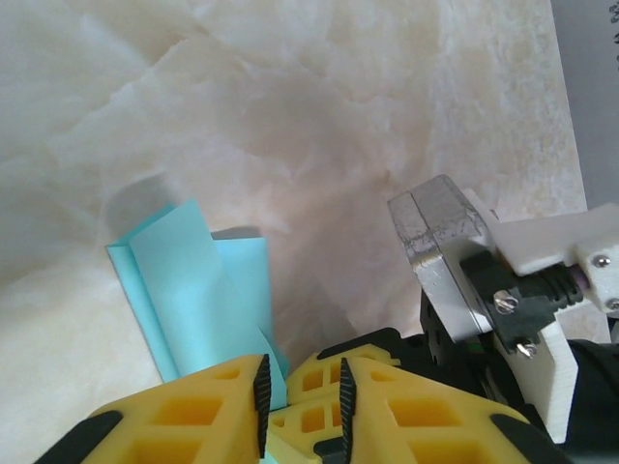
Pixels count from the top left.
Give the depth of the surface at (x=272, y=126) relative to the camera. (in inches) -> Approximately 7.1 inches.
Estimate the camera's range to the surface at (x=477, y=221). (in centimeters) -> 10.2 centimeters, roughly.
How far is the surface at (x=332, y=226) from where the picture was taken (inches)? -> Looks like 8.0 inches.
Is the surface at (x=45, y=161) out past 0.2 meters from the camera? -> no
